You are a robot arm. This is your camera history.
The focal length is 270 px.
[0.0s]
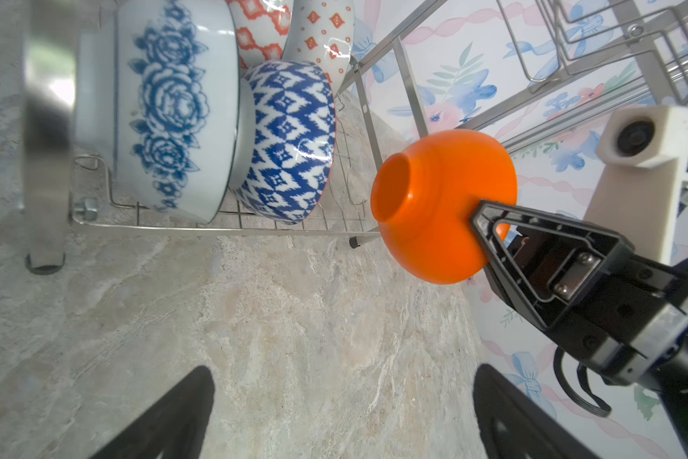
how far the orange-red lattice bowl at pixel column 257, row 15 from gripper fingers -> 8.9 inches
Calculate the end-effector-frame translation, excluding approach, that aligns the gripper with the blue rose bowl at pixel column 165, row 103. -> left: 2.8 inches, up: 3.1 inches
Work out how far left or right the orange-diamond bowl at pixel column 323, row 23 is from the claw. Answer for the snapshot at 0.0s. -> left: 0.6 inches
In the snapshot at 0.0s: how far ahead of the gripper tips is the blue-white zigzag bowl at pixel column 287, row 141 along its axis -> 4.1 inches
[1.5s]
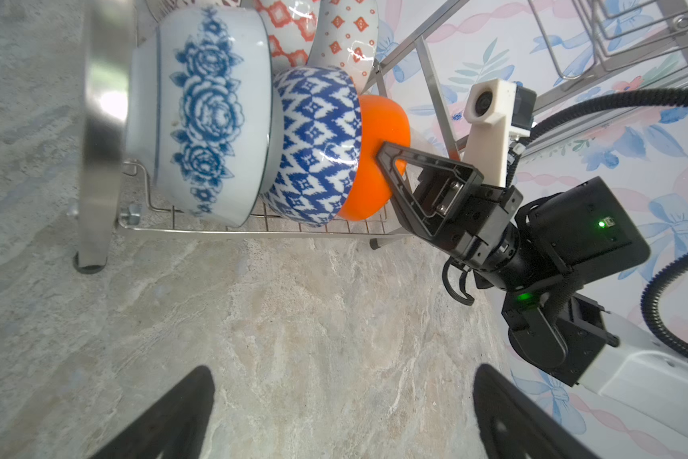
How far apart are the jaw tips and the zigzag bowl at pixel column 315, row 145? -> 4.7 inches
